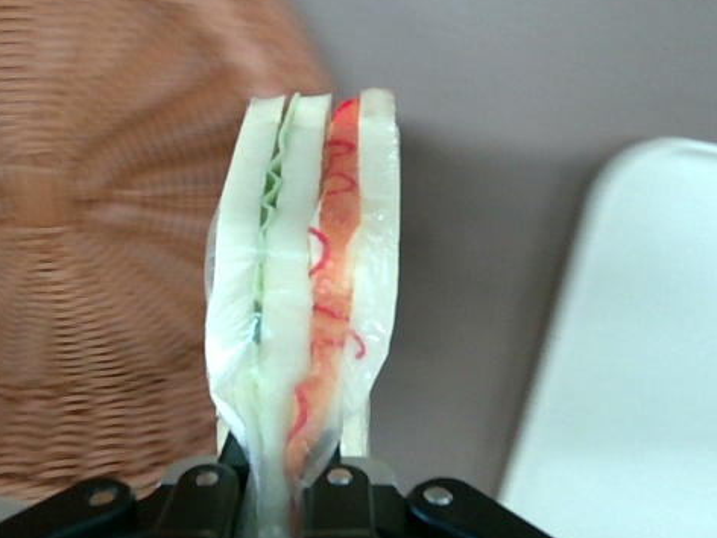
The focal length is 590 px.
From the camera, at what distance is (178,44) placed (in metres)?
0.249

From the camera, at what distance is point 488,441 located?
1.071 feet

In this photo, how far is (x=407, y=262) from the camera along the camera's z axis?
29.4 cm

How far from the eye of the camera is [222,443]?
143 millimetres

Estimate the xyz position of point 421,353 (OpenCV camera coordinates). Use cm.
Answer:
(3.2, 4.4, 31.1)

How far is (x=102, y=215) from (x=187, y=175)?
0.158ft

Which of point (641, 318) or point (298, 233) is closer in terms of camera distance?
point (298, 233)

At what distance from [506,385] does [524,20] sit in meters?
0.179

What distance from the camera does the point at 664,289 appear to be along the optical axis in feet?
0.948

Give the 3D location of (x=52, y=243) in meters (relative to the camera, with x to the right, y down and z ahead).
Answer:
(-0.152, -0.012, 0.285)

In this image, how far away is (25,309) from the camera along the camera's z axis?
0.979 ft

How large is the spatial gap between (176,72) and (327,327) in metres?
0.175

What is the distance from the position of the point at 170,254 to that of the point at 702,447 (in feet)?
0.953

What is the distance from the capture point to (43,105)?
26.1cm

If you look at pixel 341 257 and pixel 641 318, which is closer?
pixel 341 257

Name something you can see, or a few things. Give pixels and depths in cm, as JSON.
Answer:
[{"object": "cream tray", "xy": [698, 368], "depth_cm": 30.2}, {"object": "reddish-brown basket", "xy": [12, 246], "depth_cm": 28.7}, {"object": "sandwich", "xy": [310, 278], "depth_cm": 13.0}]

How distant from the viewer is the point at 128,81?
25.6 cm

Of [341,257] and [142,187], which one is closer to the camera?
[341,257]
